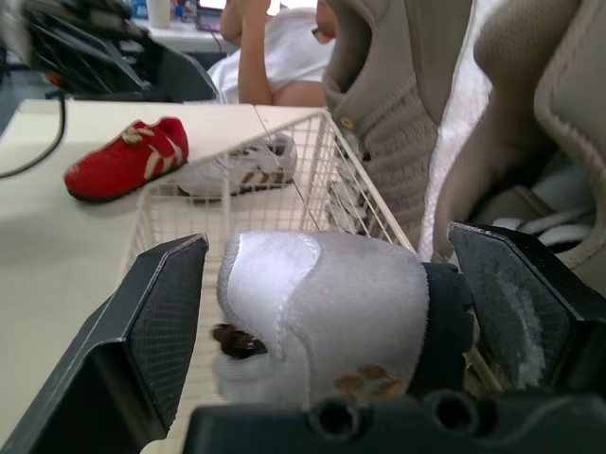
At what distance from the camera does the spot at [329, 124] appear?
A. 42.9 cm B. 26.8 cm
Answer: B. 26.8 cm
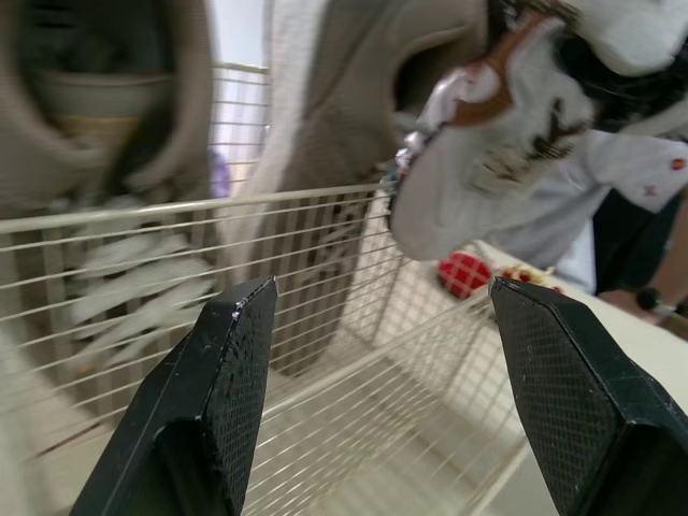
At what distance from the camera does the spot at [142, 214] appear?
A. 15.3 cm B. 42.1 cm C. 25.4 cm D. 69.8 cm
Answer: A. 15.3 cm
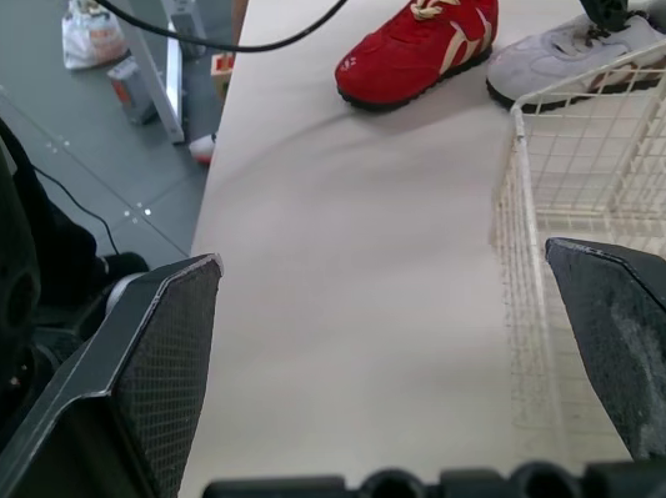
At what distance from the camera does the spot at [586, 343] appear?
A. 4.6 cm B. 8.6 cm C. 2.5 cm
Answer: B. 8.6 cm
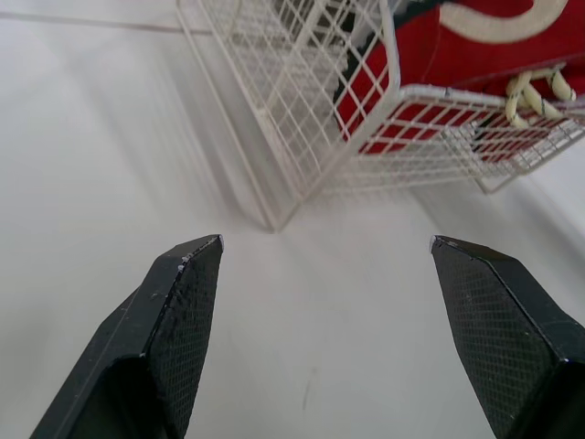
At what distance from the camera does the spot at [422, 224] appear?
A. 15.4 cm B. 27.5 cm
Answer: B. 27.5 cm
